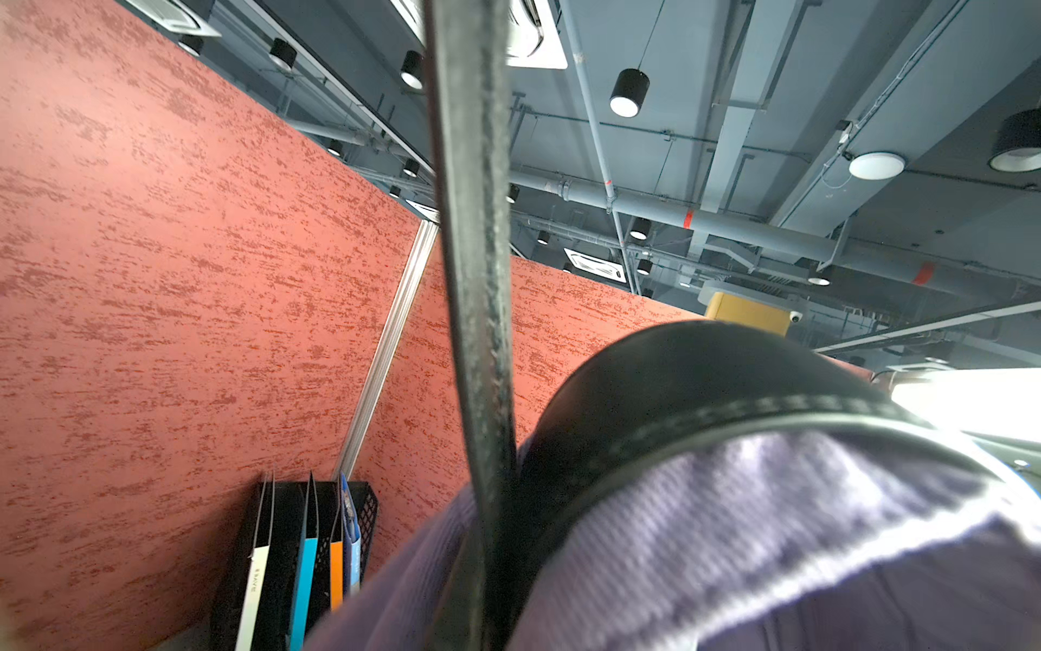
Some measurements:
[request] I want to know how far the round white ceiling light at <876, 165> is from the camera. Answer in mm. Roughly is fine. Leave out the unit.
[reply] 2022
